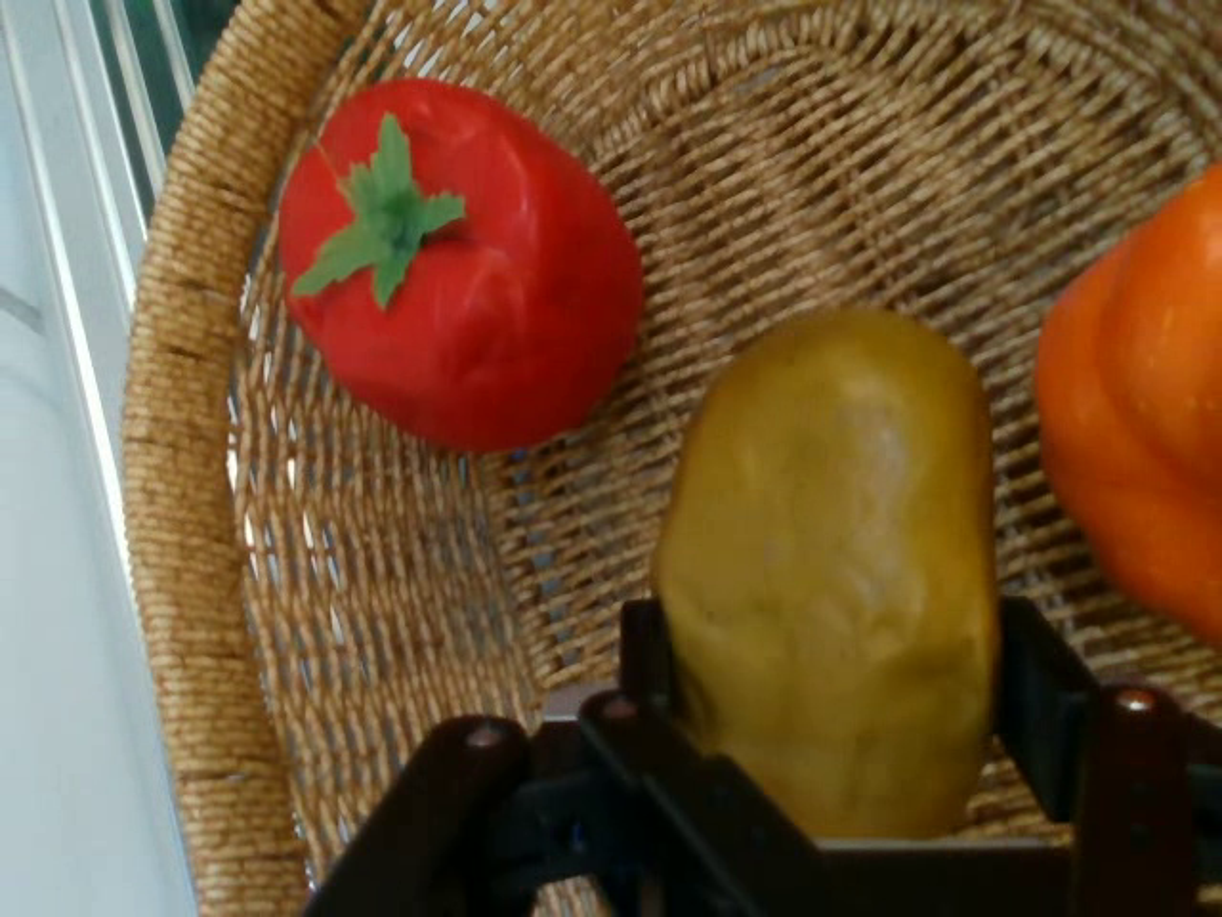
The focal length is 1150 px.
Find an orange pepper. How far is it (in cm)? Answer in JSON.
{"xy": [1146, 440], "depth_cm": 16.0}
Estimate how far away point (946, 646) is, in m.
0.16
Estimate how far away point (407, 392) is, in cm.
22.0
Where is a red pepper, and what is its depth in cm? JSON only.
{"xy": [459, 268], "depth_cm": 21.3}
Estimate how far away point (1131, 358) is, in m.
0.16
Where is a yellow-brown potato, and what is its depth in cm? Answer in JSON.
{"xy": [835, 562], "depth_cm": 16.1}
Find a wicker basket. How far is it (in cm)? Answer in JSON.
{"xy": [184, 575], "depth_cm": 24.1}
